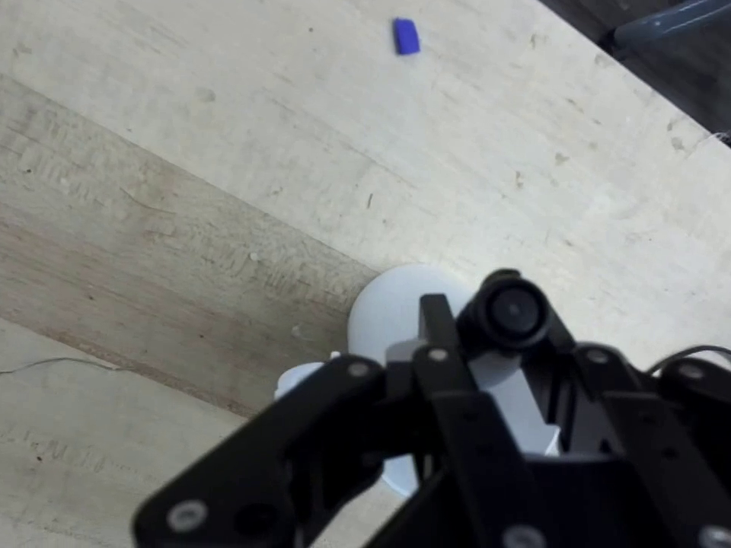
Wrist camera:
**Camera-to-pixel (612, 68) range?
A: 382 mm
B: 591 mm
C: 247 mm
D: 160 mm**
C

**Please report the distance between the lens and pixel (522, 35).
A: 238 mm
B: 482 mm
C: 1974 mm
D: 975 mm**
A

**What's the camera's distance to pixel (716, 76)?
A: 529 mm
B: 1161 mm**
B

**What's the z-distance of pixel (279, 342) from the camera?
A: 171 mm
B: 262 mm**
B

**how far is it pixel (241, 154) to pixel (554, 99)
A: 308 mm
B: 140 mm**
B

